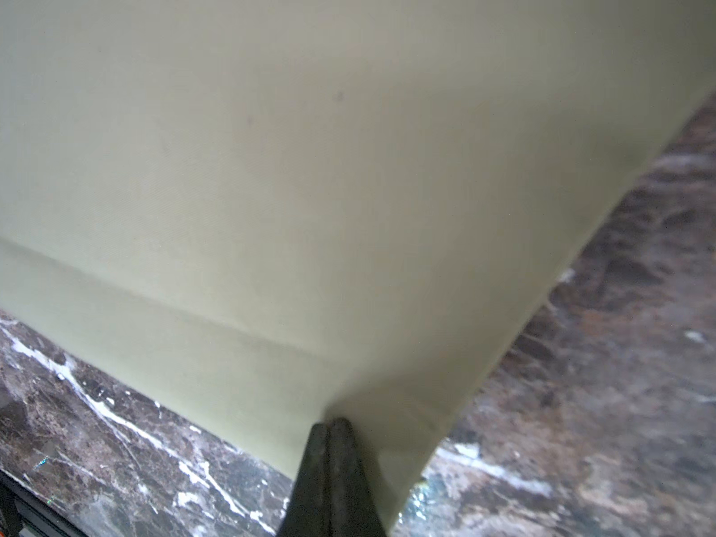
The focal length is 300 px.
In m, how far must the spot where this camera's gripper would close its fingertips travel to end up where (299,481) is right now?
0.026

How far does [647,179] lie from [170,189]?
123 mm

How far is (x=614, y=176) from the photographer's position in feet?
0.228

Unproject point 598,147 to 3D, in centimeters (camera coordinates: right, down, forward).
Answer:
(5.1, -2.4, 6.9)

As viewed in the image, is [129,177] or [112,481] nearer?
[129,177]

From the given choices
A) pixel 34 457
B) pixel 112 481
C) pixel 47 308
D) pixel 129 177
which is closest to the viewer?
pixel 129 177

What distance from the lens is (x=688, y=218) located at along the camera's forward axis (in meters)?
0.068

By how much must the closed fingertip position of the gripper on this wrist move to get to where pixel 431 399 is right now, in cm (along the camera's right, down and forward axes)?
(3.2, -1.1, 0.3)

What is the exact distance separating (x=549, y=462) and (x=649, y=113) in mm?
87

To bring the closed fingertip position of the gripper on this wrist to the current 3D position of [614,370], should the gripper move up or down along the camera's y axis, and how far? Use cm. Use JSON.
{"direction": "up", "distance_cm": 2.6}

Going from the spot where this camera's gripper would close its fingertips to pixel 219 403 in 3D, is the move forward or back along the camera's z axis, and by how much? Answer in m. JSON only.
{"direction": "forward", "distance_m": 0.032}

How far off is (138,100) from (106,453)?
201mm

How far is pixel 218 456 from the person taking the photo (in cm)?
14.0

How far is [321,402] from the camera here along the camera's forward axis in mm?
109

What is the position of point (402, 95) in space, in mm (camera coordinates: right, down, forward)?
(10, -39, 73)

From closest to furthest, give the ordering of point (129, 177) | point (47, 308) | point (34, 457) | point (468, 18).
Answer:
point (468, 18)
point (129, 177)
point (47, 308)
point (34, 457)

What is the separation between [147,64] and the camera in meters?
0.082

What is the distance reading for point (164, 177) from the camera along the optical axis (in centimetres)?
9.0

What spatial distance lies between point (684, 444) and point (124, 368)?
20.6 centimetres

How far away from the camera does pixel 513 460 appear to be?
96 millimetres

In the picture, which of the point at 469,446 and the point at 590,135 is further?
the point at 469,446

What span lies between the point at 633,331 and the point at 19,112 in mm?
205

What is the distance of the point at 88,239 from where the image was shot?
0.111m

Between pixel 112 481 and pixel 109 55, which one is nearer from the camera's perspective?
pixel 109 55

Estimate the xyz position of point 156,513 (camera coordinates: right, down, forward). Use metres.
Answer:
(-0.126, 0.143, 0.177)

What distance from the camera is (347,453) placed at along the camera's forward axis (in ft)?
0.254

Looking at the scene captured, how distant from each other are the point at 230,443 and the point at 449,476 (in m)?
0.093
